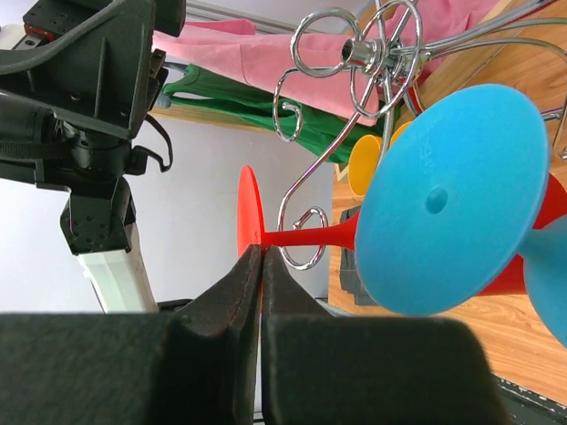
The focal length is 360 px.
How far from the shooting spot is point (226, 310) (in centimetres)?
8.2

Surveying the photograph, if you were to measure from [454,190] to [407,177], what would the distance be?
0.024 m

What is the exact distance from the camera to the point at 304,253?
973mm

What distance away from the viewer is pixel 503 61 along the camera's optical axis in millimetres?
476

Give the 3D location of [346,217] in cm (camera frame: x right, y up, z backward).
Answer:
(14.3, -1.1, -80.5)

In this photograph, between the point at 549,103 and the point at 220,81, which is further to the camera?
the point at 220,81

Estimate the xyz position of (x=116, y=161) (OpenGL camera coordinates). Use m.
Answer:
(-0.154, 0.047, -0.322)

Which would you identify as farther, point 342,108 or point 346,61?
point 342,108

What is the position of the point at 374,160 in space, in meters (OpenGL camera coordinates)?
(0.129, 0.073, -0.504)

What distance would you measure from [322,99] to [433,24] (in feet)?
0.903

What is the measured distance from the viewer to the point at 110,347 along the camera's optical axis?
31 mm

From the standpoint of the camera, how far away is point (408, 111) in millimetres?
584

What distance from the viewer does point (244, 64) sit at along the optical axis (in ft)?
1.384

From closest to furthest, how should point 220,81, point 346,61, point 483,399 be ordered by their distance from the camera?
point 483,399 → point 346,61 → point 220,81

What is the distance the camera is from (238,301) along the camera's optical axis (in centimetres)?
8.8

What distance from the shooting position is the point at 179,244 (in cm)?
86.2

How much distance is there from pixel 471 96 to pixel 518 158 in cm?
2.8

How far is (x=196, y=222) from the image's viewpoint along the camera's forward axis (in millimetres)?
881

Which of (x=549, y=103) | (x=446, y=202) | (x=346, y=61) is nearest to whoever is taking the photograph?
(x=446, y=202)

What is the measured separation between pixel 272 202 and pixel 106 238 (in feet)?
2.024

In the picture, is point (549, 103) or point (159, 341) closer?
point (159, 341)

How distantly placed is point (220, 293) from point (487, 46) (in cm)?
53.4

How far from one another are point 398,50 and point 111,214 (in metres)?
0.293
